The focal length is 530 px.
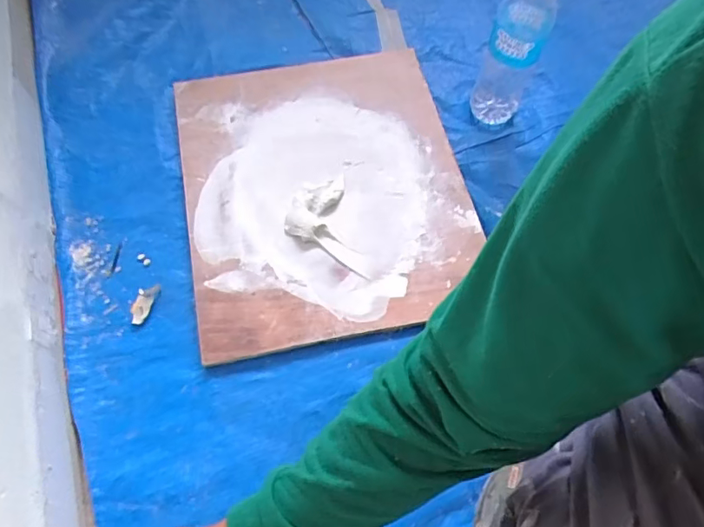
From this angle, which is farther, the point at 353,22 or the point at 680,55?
the point at 353,22

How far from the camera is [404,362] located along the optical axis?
40.8cm

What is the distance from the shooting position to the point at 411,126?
87.5cm

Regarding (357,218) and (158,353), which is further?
(357,218)

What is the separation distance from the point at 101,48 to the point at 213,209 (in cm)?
42.1

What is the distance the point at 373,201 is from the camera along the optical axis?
32.02 inches

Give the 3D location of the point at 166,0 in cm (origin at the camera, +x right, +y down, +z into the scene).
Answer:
(-36.9, -52.3, 103.4)

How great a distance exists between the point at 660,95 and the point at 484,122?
75.6cm

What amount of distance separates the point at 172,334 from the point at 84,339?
0.381 ft

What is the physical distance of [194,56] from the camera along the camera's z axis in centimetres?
98.4

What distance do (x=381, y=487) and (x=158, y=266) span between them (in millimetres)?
511

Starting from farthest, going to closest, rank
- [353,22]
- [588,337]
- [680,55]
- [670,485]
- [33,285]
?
[353,22]
[33,285]
[670,485]
[588,337]
[680,55]

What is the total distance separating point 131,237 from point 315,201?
0.287 meters

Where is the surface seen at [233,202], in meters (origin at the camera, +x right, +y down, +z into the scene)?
(-0.184, -0.095, 0.815)

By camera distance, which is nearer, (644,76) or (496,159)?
(644,76)

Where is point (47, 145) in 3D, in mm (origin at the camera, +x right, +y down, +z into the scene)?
(-504, -196, 857)

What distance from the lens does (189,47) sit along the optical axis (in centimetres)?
99.6

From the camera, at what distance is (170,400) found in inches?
26.80

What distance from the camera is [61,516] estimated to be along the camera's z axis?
0.550 metres

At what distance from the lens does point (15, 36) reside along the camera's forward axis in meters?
0.878

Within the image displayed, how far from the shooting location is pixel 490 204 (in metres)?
0.818

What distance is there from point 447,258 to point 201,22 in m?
0.681

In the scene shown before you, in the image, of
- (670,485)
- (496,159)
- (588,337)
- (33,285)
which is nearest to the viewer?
(588,337)
